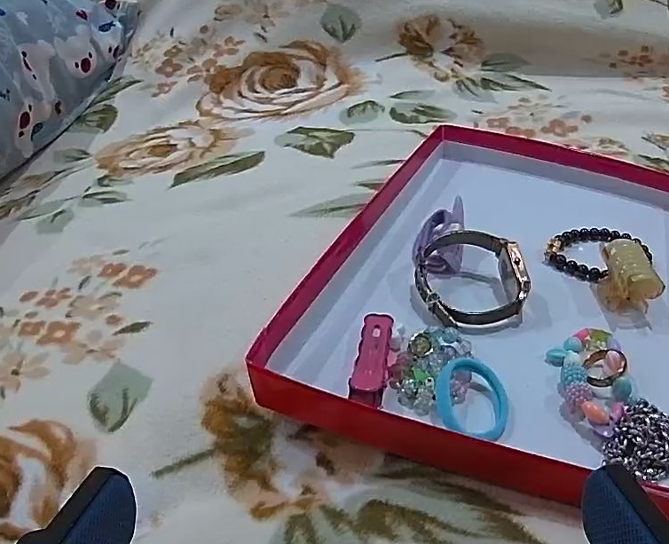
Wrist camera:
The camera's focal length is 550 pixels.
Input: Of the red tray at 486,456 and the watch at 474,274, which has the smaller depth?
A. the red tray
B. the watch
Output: A. the red tray
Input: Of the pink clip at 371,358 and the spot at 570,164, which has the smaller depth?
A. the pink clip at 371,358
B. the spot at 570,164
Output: A. the pink clip at 371,358
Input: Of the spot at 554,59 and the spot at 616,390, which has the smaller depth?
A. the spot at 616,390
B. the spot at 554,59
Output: A. the spot at 616,390
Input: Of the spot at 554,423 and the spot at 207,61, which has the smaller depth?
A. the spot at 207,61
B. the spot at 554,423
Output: B. the spot at 554,423
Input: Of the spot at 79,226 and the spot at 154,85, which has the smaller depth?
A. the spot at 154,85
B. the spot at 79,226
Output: B. the spot at 79,226
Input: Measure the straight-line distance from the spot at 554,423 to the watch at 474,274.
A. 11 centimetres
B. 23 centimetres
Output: A. 11 centimetres
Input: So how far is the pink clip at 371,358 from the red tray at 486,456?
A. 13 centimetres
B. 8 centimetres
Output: B. 8 centimetres
